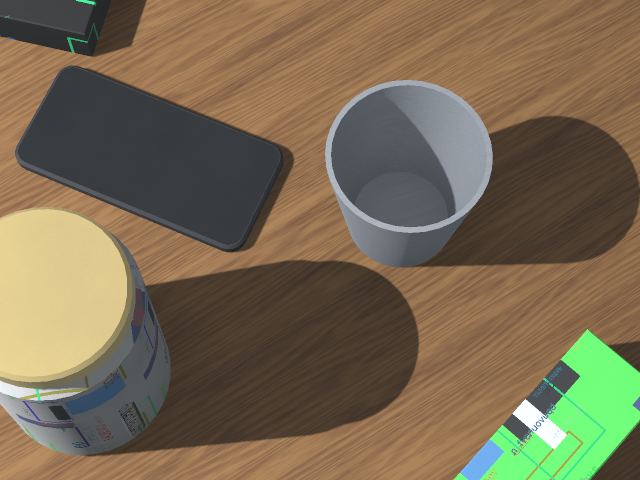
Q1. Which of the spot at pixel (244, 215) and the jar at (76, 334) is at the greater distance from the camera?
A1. The spot at pixel (244, 215).

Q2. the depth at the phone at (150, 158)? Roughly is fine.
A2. ~31 inches.

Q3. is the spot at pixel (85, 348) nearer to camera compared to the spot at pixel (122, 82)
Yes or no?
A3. Yes.

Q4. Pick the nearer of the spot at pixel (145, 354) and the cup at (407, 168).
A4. The spot at pixel (145, 354).

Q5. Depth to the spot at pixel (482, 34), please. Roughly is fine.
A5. ~32 inches.

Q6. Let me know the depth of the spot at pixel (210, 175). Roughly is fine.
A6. ~31 inches.

